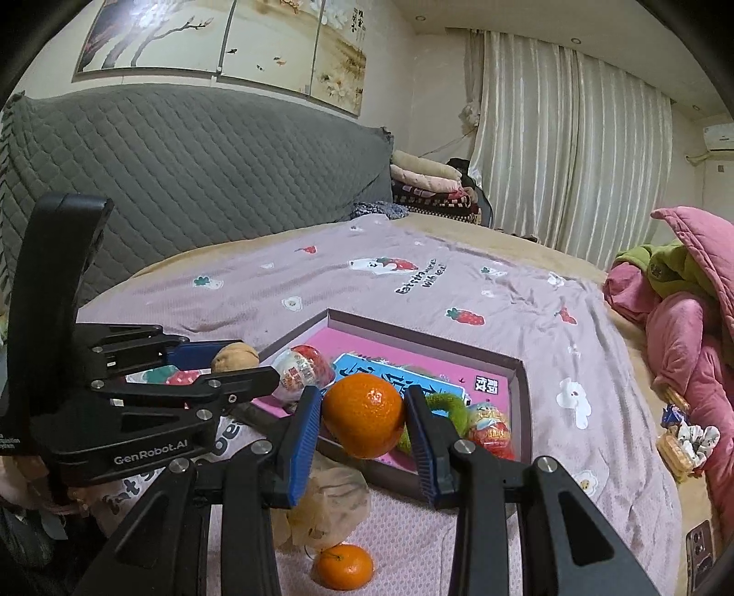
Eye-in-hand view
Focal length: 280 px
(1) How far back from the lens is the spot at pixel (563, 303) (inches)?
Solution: Roughly 23.6 in.
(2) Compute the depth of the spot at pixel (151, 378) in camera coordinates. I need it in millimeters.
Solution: Roughly 283 mm.
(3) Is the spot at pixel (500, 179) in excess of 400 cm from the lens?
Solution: No.
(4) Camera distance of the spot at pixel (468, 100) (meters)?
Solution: Roughly 2.027 m.
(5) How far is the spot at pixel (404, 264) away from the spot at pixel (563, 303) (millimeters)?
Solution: Roughly 444 mm.
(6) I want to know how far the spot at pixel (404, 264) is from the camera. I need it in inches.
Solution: Roughly 28.6 in.
